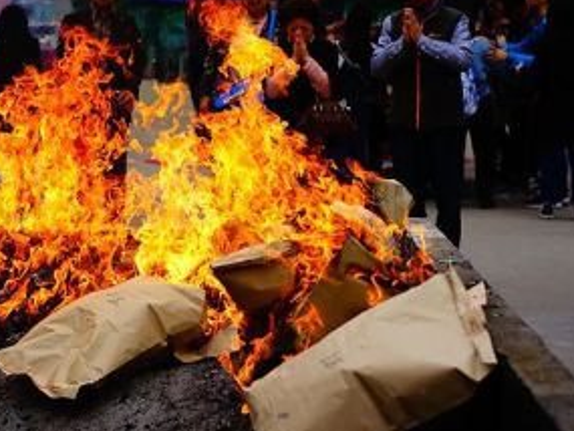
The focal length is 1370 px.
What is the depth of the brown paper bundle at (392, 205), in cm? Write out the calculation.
Edges: (392, 179), (392, 223)
Real size: about 17.4 cm
Apparent size = 223 - 179 = 44 px
Distance = focal length * real size / apparent size = 1370 * 17.4 / 44 = 541.8 cm
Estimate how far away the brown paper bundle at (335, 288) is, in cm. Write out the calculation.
Edges: (374, 257), (313, 338)
Real size: about 31.2 cm
Apparent size = sqrt((374 - 313)^2 + (338 - 257)^2) = 101 px
Distance = focal length * real size / apparent size = 1370 * 31.2 / 101 = 423.2 cm
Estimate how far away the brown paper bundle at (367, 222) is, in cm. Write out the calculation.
Edges: (333, 202), (394, 246)
Real size: about 26.6 cm
Apparent size = sqrt((394 - 333)^2 + (246 - 202)^2) = 75 px
Distance = focal length * real size / apparent size = 1370 * 26.6 / 75 = 485.9 cm
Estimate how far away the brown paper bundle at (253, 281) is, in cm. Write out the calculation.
Edges: (214, 276), (294, 248)
Real size: about 27.7 cm
Apparent size = sqrt((294 - 214)^2 + (276 - 248)^2) = 85 px
Distance = focal length * real size / apparent size = 1370 * 27.7 / 85 = 446.5 cm
